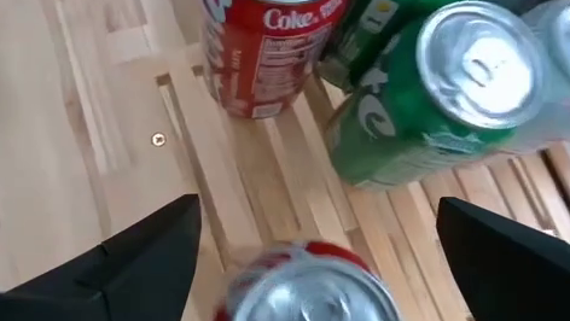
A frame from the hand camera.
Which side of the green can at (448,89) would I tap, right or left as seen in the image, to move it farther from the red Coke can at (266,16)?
left
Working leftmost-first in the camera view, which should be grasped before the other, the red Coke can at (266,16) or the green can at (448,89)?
the red Coke can
